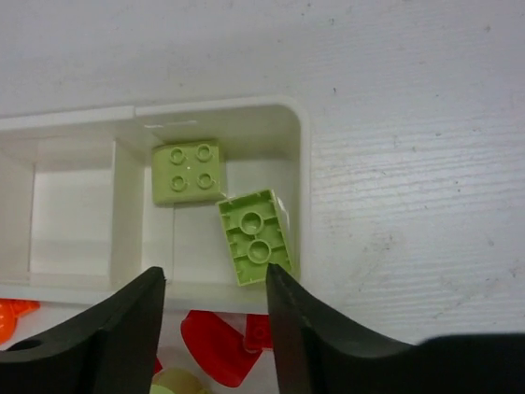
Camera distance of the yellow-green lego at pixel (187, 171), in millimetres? 216 mm
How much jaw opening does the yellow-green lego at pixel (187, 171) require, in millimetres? 43 mm
